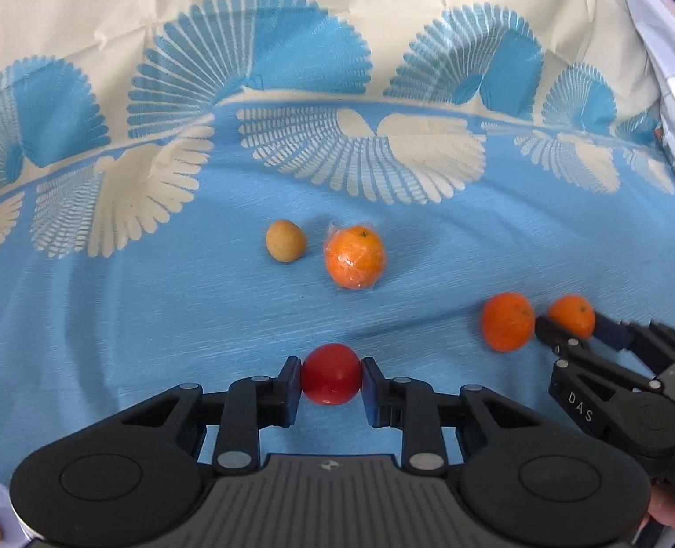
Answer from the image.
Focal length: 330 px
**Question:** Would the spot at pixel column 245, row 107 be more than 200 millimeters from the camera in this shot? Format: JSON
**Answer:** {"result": true}

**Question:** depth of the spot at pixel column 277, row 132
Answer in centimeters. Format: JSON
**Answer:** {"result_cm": 28.9}

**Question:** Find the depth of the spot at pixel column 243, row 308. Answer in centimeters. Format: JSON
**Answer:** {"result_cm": 19.7}

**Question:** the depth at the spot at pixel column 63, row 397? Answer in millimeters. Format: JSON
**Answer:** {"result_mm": 145}

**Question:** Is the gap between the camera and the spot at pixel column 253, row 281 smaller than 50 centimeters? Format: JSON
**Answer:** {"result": true}

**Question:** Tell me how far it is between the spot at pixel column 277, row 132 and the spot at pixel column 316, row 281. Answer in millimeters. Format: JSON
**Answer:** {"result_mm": 166}

